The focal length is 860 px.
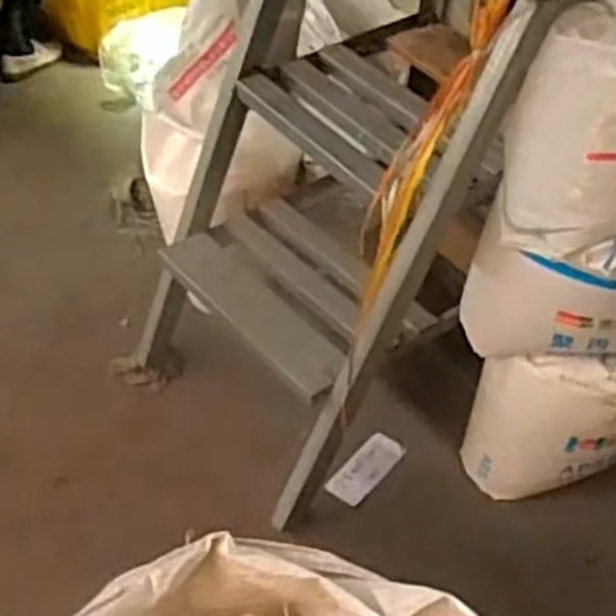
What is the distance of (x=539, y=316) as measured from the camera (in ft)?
4.900

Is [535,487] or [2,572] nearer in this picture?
[2,572]

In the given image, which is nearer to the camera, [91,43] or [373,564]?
[373,564]

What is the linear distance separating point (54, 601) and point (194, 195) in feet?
2.632

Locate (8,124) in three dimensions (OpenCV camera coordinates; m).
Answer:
(-0.748, -0.450, 2.264)

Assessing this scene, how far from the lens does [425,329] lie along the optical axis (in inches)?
64.15

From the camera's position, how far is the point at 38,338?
6.621 ft

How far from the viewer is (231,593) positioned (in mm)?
1091

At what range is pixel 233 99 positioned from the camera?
1561mm

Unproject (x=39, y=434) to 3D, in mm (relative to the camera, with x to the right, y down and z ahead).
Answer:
(-628, 300, 2018)

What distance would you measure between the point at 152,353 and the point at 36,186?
0.647 metres

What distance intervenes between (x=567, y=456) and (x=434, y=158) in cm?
74.1

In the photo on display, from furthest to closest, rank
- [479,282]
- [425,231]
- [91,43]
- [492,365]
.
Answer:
[91,43] > [492,365] > [479,282] > [425,231]

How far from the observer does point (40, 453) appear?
2015mm

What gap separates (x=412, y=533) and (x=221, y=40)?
1.059 metres

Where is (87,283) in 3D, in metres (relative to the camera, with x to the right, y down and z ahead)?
(-0.511, -0.051, 2.044)

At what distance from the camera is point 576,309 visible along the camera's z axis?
4.750 ft

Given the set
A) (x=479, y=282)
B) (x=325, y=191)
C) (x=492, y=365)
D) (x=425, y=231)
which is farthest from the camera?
(x=325, y=191)

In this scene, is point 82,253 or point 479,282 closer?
point 479,282

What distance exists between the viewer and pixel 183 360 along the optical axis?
6.584 ft

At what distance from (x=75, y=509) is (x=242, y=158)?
0.762 metres

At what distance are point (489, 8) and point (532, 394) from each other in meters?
0.745

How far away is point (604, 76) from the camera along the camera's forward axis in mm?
1166
